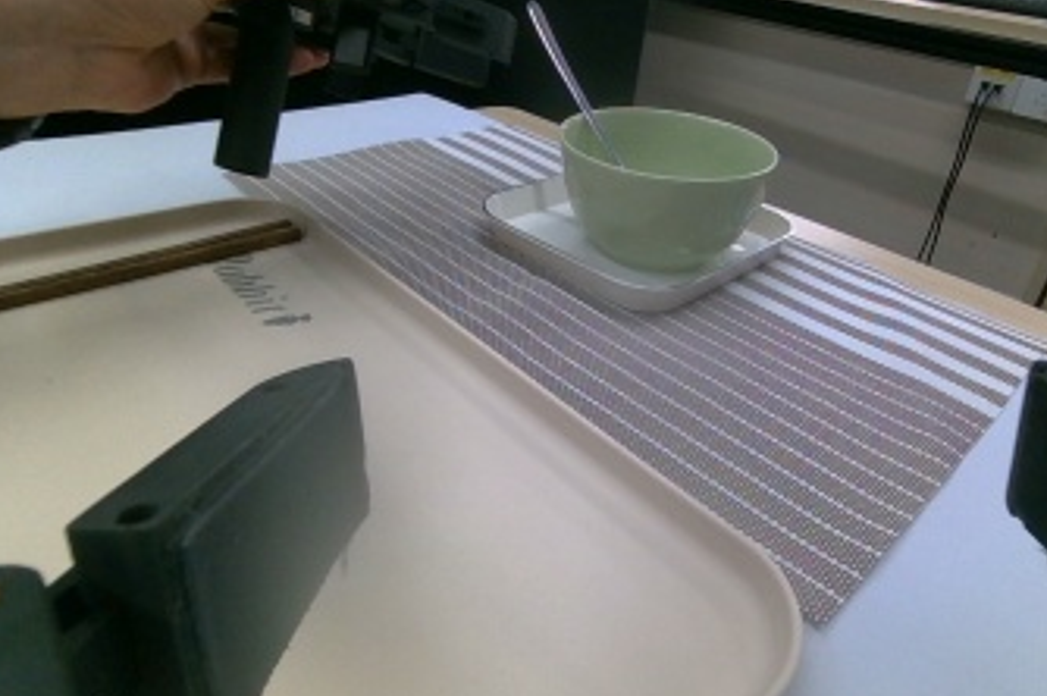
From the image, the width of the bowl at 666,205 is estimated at 0.100 m.
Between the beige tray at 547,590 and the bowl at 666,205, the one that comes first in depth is the beige tray.
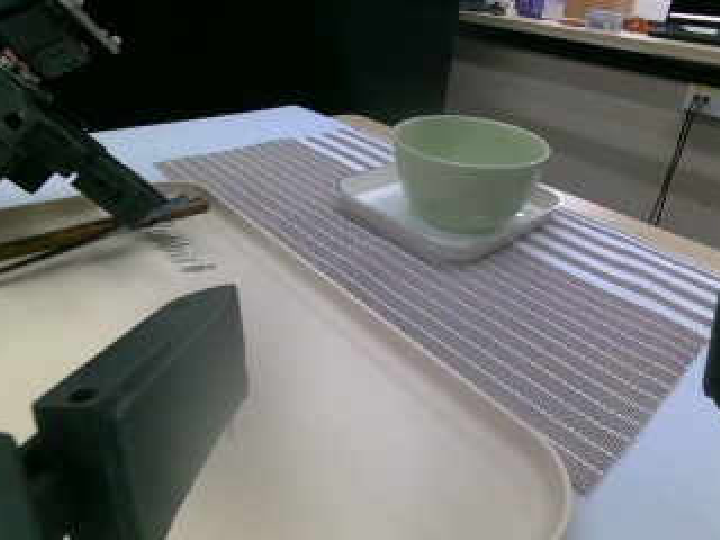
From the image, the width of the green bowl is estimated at 0.100 m.
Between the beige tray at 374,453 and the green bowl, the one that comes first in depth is the beige tray.
